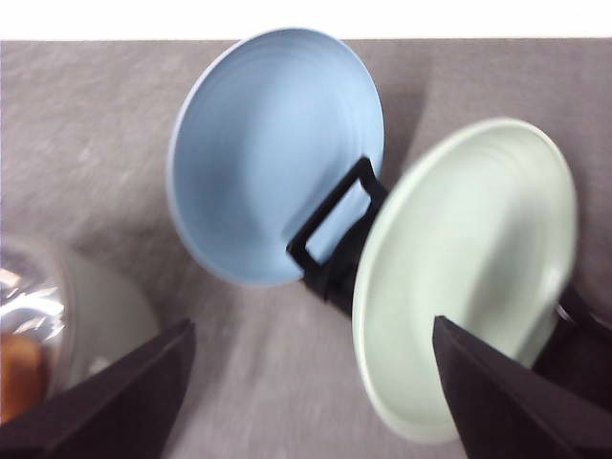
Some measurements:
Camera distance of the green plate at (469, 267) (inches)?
approximately 12 inches
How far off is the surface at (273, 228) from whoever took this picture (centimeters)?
approximately 37 centimeters
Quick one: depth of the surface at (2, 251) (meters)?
approximately 0.35 meters
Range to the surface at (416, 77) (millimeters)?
approximately 481 millimeters
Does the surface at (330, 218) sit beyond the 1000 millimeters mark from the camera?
nope
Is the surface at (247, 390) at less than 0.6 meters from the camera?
yep
